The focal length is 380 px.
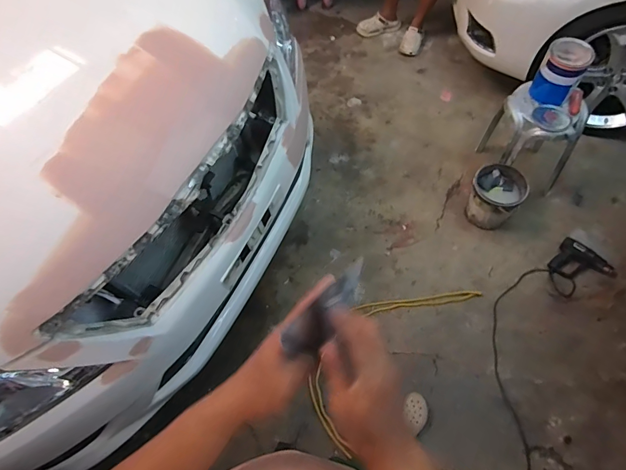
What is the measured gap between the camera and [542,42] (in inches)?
71.09

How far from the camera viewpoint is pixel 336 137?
7.285 ft

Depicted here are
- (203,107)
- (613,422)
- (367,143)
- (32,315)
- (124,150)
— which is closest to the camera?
(32,315)

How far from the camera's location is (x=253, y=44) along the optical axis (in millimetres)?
1177

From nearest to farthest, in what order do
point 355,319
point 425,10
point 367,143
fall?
point 355,319
point 367,143
point 425,10

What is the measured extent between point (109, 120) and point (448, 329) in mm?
1408

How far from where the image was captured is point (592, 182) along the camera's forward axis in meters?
1.893

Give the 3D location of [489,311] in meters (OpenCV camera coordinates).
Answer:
(0.781, 0.335, 1.613)

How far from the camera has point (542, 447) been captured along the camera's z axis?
1323 millimetres

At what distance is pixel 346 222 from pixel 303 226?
0.215 m

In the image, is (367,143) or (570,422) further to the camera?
(367,143)

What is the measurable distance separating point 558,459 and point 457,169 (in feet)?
4.506

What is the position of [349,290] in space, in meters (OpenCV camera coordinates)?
(0.045, 0.067, 0.458)

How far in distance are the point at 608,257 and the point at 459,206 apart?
69.2 cm

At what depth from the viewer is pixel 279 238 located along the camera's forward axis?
1543mm

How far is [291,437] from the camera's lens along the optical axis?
4.798ft

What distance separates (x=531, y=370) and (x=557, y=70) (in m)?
1.253

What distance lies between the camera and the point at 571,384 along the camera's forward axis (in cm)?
146.0

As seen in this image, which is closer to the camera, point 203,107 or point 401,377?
point 203,107

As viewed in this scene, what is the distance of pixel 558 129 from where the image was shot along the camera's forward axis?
1.514 m

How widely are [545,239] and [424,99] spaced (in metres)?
1.124

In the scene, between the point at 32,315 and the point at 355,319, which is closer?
the point at 355,319

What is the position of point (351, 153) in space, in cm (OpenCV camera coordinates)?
(22.3, -46.4, 216.2)
